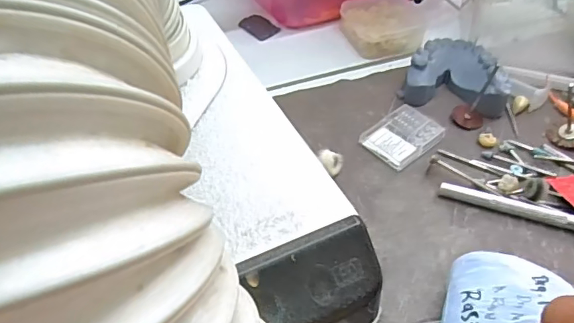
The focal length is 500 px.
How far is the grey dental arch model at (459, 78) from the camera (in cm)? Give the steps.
Edge pixels: (407, 69), (510, 85)
Actual size ≈ 7.1 cm
Size in pixels = sqrt((510 - 407)^2 + (85 - 69)^2) = 104 px
Depth = focal length * actual size / size in pixels = 500 * 7.1 / 104 = 34.1 cm
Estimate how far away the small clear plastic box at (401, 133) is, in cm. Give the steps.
Edge pixels: (358, 141), (445, 129)
Actual size ≈ 5.5 cm
Size in pixels = sqrt((445 - 358)^2 + (141 - 129)^2) = 88 px
Depth = focal length * actual size / size in pixels = 500 * 5.5 / 88 = 31.2 cm
